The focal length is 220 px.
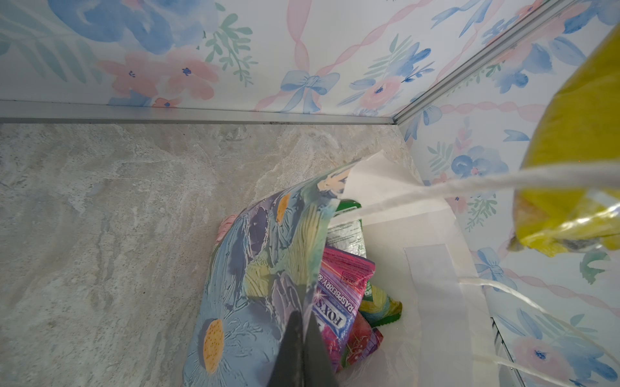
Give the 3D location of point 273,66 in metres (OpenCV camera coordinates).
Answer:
(-0.056, -0.217, 0.383)

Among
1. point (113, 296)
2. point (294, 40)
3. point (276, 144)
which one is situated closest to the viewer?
point (113, 296)

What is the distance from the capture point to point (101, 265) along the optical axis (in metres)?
0.247

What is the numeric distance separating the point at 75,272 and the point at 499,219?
37.99 inches

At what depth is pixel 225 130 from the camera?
15.45 inches

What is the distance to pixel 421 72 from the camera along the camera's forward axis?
24.05 inches

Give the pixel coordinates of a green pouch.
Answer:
(349, 227)

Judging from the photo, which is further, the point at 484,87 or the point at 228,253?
the point at 484,87

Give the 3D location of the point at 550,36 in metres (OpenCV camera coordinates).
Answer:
(0.614, -0.378, 0.544)

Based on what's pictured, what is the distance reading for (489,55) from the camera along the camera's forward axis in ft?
2.045

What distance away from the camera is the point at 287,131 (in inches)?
18.76

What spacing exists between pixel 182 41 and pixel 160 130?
0.403ft

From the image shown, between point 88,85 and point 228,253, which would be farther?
point 88,85

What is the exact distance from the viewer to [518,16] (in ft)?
1.798

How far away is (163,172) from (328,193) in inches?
11.99

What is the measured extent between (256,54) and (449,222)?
34.8cm

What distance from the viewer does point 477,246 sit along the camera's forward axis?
73.6 cm

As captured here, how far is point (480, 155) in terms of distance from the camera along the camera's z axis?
685 millimetres
